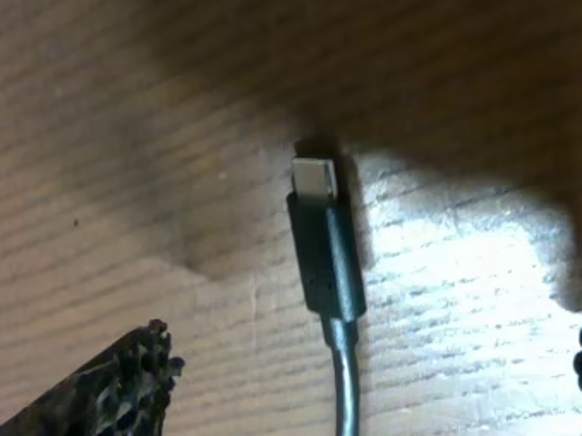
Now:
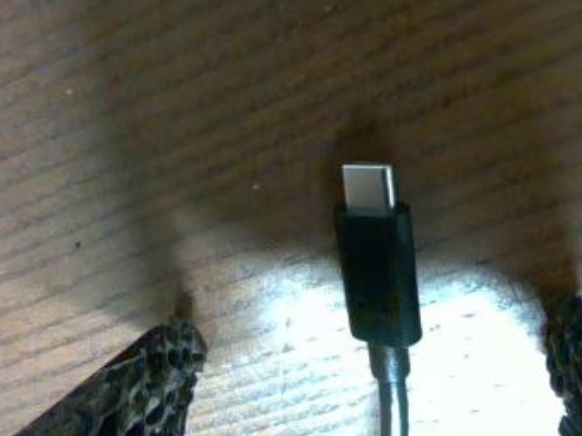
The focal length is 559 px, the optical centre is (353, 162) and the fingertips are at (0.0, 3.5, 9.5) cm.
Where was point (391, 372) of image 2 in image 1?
[339, 341]
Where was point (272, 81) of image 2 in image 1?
[226, 85]
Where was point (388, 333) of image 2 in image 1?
[335, 307]
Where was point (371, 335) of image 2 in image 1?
[322, 308]
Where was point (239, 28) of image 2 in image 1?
[198, 38]
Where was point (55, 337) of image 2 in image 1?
[64, 300]
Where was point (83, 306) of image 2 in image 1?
[85, 274]
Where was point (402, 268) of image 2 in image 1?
[344, 252]
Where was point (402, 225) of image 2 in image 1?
[338, 217]
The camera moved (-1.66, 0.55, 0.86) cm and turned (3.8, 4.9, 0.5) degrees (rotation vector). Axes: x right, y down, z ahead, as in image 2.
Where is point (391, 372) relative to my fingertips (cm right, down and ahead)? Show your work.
Same point in image 1: (339, 341)
Lens distortion: small
With the camera's turn undone = (339, 341) rotated by (-3.8, -4.9, -0.5) degrees = (292, 384)
Shift in x = 292 - 391 = -99 px
Pixels from centre = 292 - 353 = -61 px
Depth = (focal length * move right - pixels from centre * move ahead) / shift = (559 * (-1.66) - (-61) * 0.86) / (-99) = (-927.94 - (-52.46)) / (-99) = -875.48 / (-99) = 8.8 cm
Right of the camera = (x - centre x) * depth / focal length = (391 - 353) * 8.8 / 559 = 0.6 cm
Down from the camera = (y - centre y) * depth / focal length = (372 - 162) * 8.8 / 559 = 3.3 cm
From the fingertips = (right, down, depth) - fingertips = (0.6, 3.3, 8.8) - (0.0, 3.5, 9.5) = (0.6, -0.2, -0.7) cm
Is that point where the fingertips would close? yes
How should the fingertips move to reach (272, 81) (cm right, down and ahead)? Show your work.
Same point in image 1: (226, 85)
Lens distortion: small
With the camera's turn undone = (226, 85) rotated by (-3.8, -4.9, -0.5) degrees = (175, 122)
Shift in x = 175 - 272 = -97 px
Pixels from centre = 175 - 353 = -178 px
Depth = (focal length * move right - pixels from centre * move ahead) / shift = (559 * (-1.66) - (-178) * 0.86) / (-97) = (-927.94 - (-153.08)) / (-97) = -774.86 / (-97) = 8.0 cm
Right of the camera = (x - centre x) * depth / focal length = (272 - 353) * 8.0 / 559 = -1.2 cm
Down from the camera = (y - centre y) * depth / focal length = (81 - 162) * 8.0 / 559 = -1.2 cm
From the fingertips = (right, down, depth) - fingertips = (-1.2, -1.2, 8.0) - (0.0, 3.5, 9.5) = (-1.2, -4.7, -1.5) cm
Is that point where the fingertips would close? no
